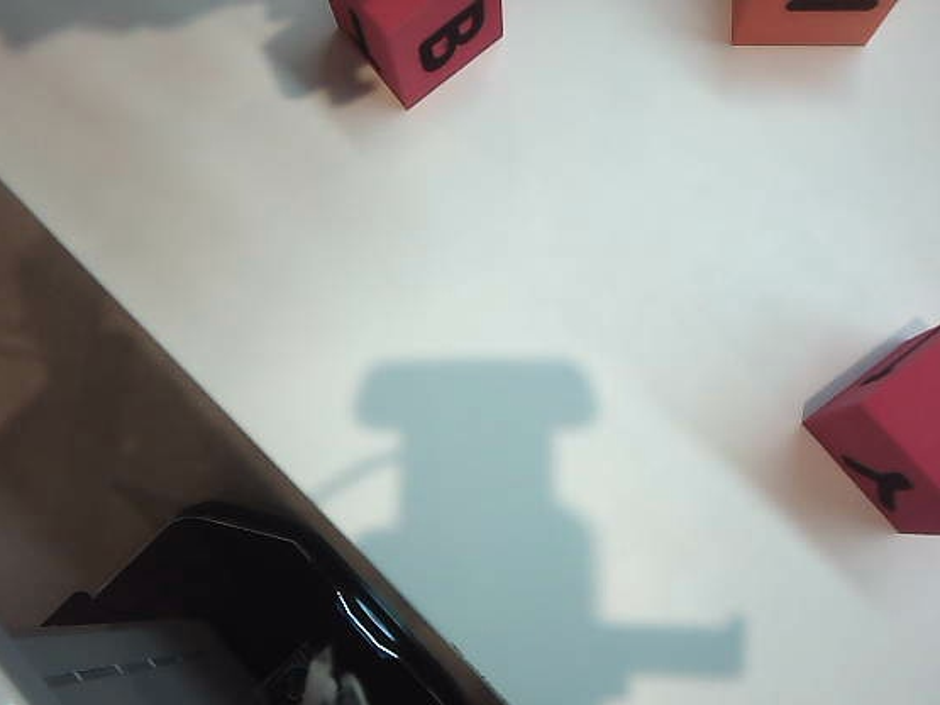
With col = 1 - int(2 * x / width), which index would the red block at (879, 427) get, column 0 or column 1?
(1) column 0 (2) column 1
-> (1)
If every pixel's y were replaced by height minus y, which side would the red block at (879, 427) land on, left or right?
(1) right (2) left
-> (1)
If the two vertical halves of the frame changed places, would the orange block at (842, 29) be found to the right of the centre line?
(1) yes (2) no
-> (2)
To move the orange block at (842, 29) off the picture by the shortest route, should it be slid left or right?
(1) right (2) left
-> (1)
